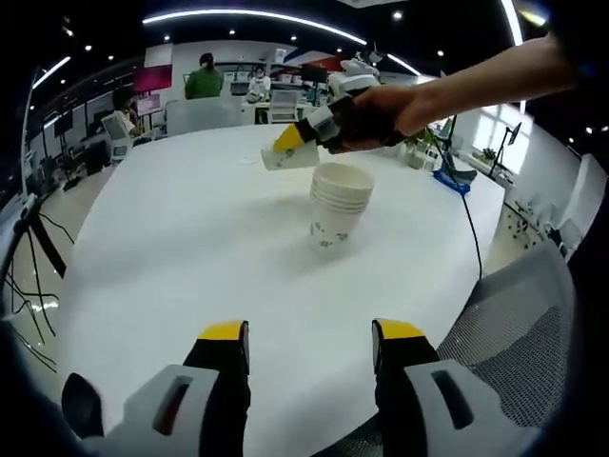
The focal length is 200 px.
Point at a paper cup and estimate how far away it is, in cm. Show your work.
Pixel: (301, 157)
Edge pixels: (262, 160), (318, 153)
Apparent span = √((318 - 262)² + (160 - 153)²) = 56 px
True span ≈ 8.5 cm
Depth = focal length · true span / apparent span = 200 · 8.5 / 56 = 30.4 cm
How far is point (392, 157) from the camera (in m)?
0.809
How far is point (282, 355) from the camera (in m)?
0.165
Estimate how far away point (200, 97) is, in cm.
161.6
